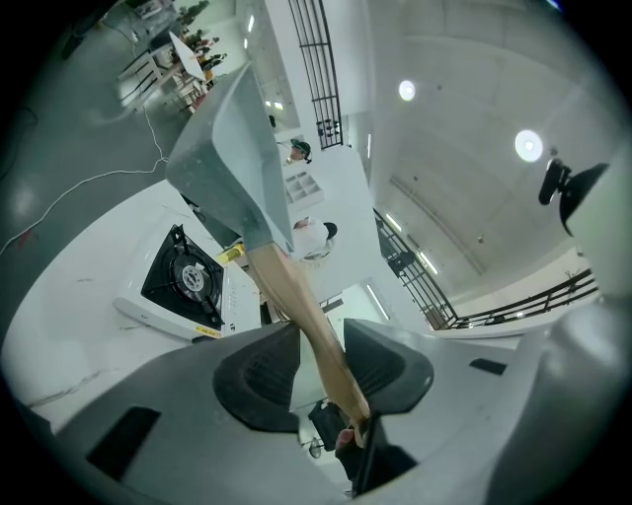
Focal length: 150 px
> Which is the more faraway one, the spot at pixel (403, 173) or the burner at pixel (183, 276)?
The spot at pixel (403, 173)
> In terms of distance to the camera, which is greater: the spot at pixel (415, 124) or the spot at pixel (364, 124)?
The spot at pixel (364, 124)
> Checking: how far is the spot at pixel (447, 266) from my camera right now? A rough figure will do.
Roughly 18 ft
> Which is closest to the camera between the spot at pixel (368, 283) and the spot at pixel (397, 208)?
The spot at pixel (368, 283)
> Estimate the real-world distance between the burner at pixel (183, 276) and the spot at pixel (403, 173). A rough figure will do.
Roughly 25 ft
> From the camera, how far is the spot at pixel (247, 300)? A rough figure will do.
Roughly 2 ft
